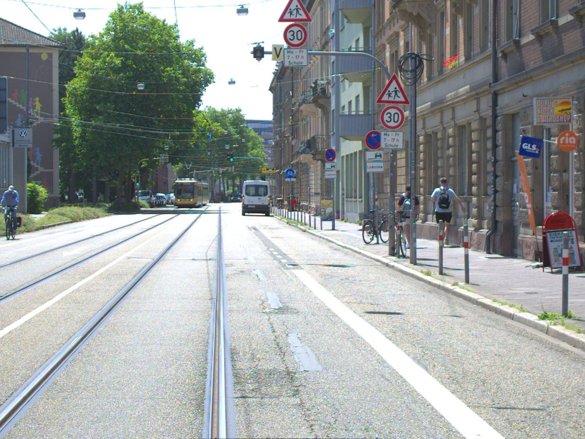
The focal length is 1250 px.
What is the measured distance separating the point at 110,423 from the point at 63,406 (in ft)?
2.52

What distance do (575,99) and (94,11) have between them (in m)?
30.8

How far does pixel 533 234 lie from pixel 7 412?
2059cm

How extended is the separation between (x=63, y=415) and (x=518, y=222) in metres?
22.4

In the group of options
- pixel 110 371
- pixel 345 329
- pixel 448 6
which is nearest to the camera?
pixel 110 371

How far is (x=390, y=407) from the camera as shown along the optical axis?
880 cm

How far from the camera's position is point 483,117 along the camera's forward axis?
1321 inches

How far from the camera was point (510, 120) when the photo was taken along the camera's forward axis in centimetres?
2998

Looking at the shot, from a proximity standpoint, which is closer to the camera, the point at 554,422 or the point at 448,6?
the point at 554,422

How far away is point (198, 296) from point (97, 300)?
5.60 ft

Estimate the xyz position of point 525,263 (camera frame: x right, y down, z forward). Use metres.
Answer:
(4.89, 0.91, 26.35)

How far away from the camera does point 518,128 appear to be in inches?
1167

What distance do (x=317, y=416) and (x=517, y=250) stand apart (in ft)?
71.9

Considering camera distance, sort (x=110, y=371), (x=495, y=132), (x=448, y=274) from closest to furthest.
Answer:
(x=110, y=371), (x=448, y=274), (x=495, y=132)

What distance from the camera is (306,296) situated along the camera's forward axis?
18539 millimetres

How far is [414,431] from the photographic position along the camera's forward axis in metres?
8.02

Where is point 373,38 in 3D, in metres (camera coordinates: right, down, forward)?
(3.79, -8.47, 58.95)

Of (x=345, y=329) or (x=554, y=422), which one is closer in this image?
(x=554, y=422)

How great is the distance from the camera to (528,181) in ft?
97.2

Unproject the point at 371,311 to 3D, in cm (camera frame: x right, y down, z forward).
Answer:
(103, 119, 1635)

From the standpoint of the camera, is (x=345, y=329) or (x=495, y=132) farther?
(x=495, y=132)

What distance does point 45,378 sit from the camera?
33.2 ft

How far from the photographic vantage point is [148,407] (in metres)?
8.74
